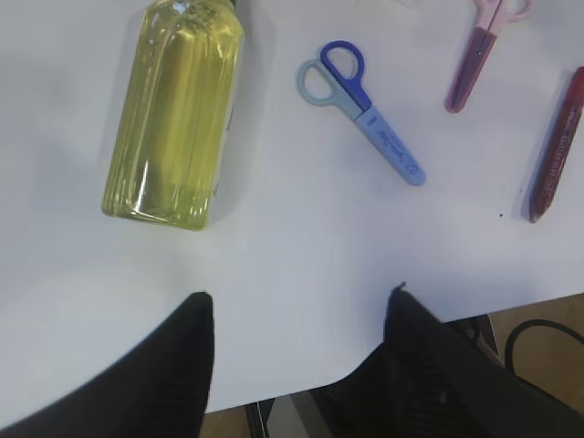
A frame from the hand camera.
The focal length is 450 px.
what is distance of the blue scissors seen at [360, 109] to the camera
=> 32.4 cm
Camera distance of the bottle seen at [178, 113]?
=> 25.7 cm
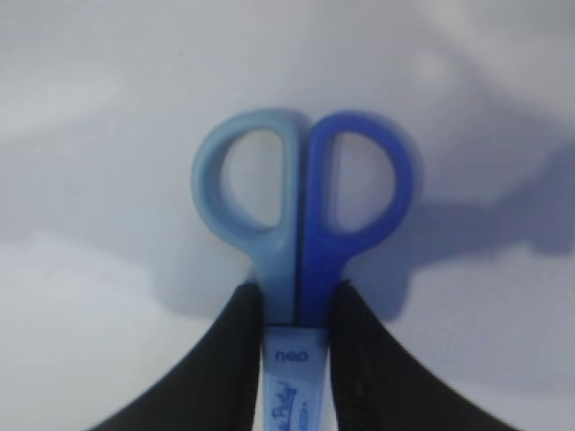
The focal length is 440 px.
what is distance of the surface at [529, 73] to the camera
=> 9.3 cm
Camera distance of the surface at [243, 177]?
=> 10.4 cm
